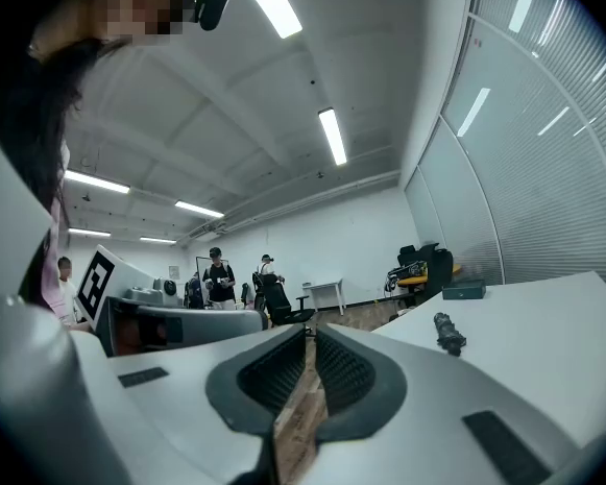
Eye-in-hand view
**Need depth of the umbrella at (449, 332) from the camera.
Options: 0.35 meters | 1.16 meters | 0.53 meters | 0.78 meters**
0.35 meters

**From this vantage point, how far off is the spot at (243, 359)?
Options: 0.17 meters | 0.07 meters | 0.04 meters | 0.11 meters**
0.07 meters

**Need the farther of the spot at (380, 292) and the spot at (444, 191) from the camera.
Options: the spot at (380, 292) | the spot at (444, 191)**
the spot at (380, 292)

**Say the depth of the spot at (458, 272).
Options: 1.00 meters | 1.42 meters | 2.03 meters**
1.42 meters

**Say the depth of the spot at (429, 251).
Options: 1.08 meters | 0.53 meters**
1.08 meters

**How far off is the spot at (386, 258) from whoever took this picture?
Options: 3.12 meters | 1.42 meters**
3.12 meters

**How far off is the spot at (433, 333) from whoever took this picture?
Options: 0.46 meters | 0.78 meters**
0.46 meters

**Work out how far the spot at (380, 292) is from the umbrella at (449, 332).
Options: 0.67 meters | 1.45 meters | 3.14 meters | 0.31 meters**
3.14 meters

